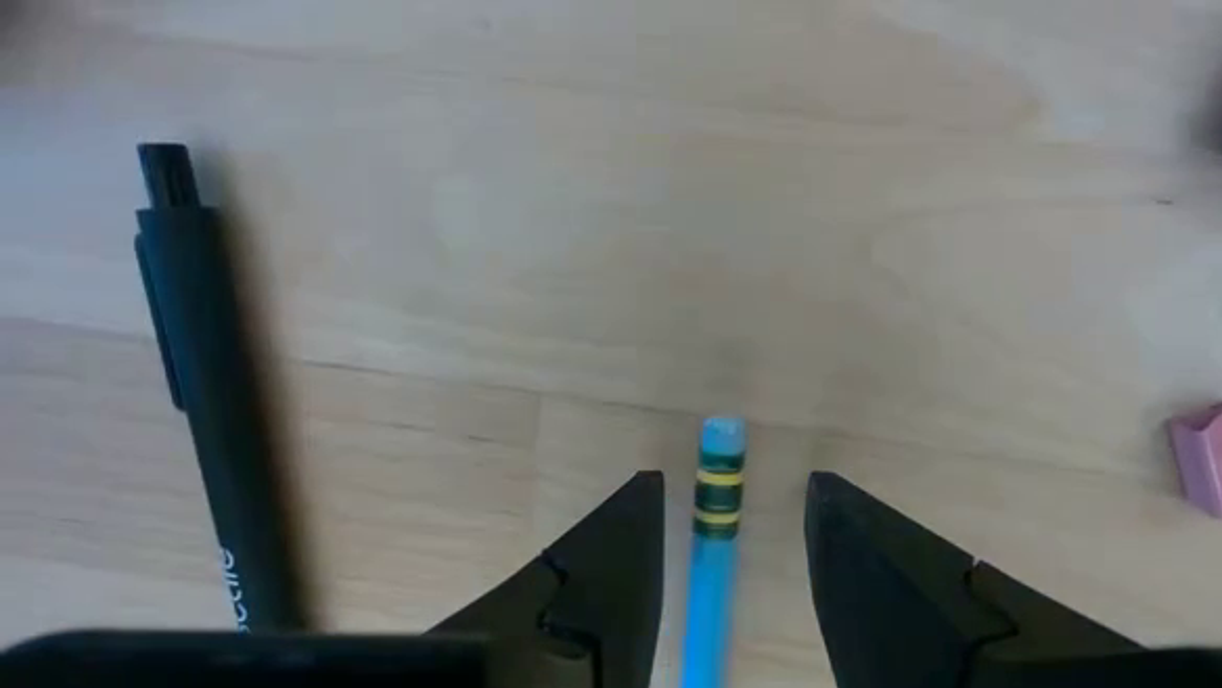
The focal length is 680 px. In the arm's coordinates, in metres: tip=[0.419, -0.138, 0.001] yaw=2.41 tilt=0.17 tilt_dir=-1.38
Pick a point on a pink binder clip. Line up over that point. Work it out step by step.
Pink binder clip: at (1212, 454)
Going straight down, the gripper lands at: (738, 497)
Error right in the picture ≈ 0.073 m
Error up in the picture ≈ 0.009 m
Picture right, in the arm's axes = (cos(yaw), sin(yaw)) = (cos(2.41), sin(2.41)) = (-0.744, 0.668)
Picture up, in the arm's axes = (-sin(yaw), cos(yaw)) = (-0.668, -0.744)
Move = error right * picture right + error up * picture up = 0.073 * (-0.744, 0.668) + 0.009 * (-0.668, -0.744) = (-0.060, 0.042) m
New position = tip + move = (0.419, -0.138) + (-0.060, 0.042) = (0.359, -0.096) m
Distance to move = sqrt((-0.060)^2 + 0.042^2) = 0.073 m
Already lined up (within 0.02 m)? 0.073 >= 0.02, so no
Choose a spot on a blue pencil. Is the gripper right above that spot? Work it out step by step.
Blue pencil: at (712, 576)
Going straight down, the gripper lands at: (738, 497)
Error right in the picture ≈ -0.004 m
Error up in the picture ≈ -0.015 m
Picture right, in the arm's axes = (cos(yaw), sin(yaw)) = (cos(2.41), sin(2.41)) = (-0.744, 0.668)
Picture up, in the arm's axes = (-sin(yaw), cos(yaw)) = (-0.668, -0.744)
Move = error right * picture right + error up * picture up = -0.004 * (-0.744, 0.668) + (-0.015) * (-0.668, -0.744) = (0.013, 0.008) m
New position = tip + move = (0.419, -0.138) + (0.013, 0.008) = (0.432, -0.130) m
Distance to move = sqrt(0.013^2 + 0.008^2) = 0.015 m
Lined up (within 0.02 m)? 0.015 < 0.02, so yes
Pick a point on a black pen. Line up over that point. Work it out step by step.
Black pen: at (199, 398)
Going straight down, the gripper lands at: (738, 497)
Error right in the picture ≈ -0.087 m
Error up in the picture ≈ 0.017 m
Picture right, in the arm's axes = (cos(yaw), sin(yaw)) = (cos(2.41), sin(2.41)) = (-0.744, 0.668)
Picture up, in the arm's axes = (-sin(yaw), cos(yaw)) = (-0.668, -0.744)
Move = error right * picture right + error up * picture up = -0.087 * (-0.744, 0.668) + 0.017 * (-0.668, -0.744) = (0.053, -0.071) m
New position = tip + move = (0.419, -0.138) + (0.053, -0.071) = (0.472, -0.209) m
Distance to move = sqrt(0.053^2 + (-0.071)^2) = 0.089 m
Already lined up (within 0.02 m)? 0.089 >= 0.02, so no
